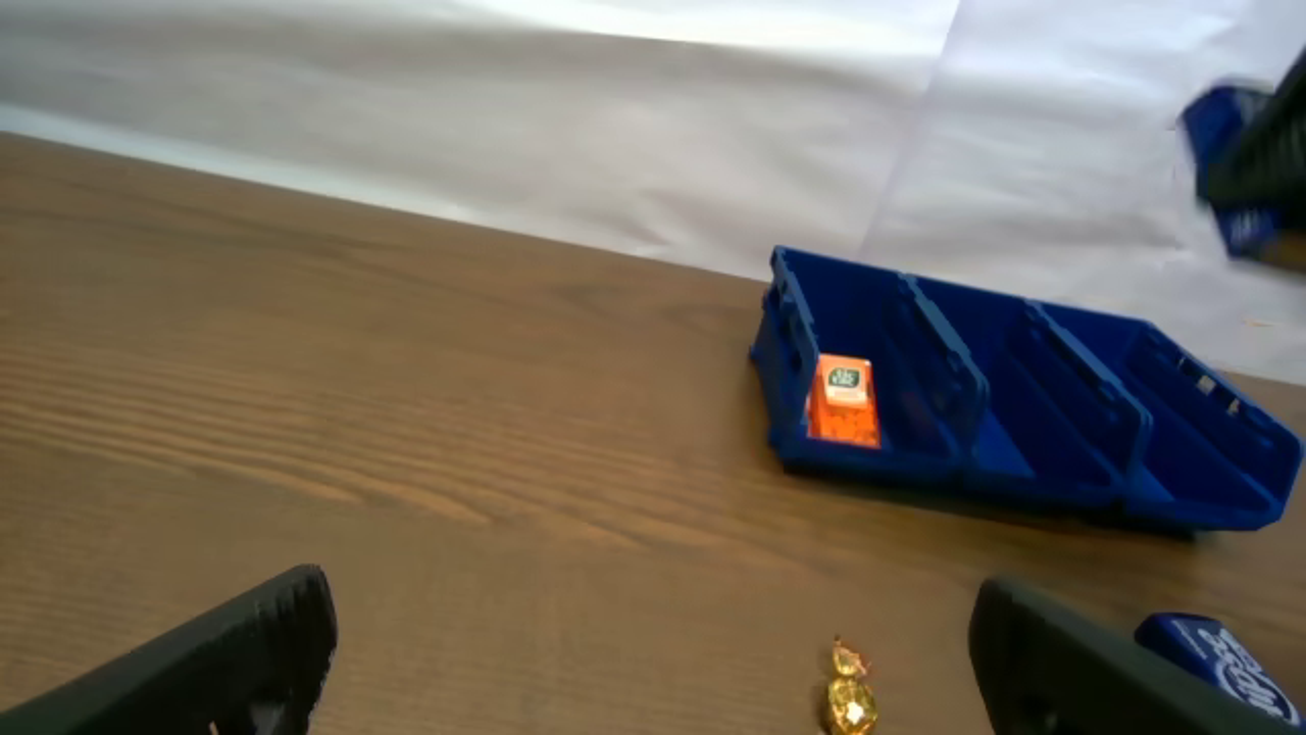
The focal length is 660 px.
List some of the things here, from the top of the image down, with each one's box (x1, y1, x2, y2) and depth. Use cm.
- blue plastic bin: [751, 247, 1302, 529], 36.1 cm
- orange tic tac box: [808, 355, 882, 449], 38.8 cm

